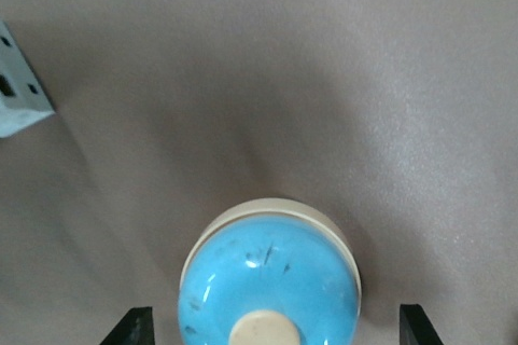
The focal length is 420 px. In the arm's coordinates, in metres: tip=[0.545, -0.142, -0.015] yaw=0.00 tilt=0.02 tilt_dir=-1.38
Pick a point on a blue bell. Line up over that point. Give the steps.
Blue bell: pixel (269, 298)
Spot straight below the gripper: (276, 313)
Offset right in the image ≈ 0.001 m
Offset up in the image ≈ 0.028 m
Image right, in the arm's axes = (cos(yaw), sin(yaw)) = (cos(0.00), sin(0.00)) = (1.000, 0.000)
Image up, in the arm's axes = (-sin(yaw), cos(yaw)) = (0.000, 1.000)
Move = offset right × image right + offset up × image up = 0.001 × (1.000, 0.000) + 0.028 × (0.000, 1.000) = (0.001, 0.028) m
Goal = tip + move = (0.545, -0.142) + (0.001, 0.028) = (0.546, -0.114) m
Distance to move = √(0.001² + 0.028²) = 0.028 m
Lined up to begin with (within 0.02 m)? 0.028 ≥ 0.02, so no
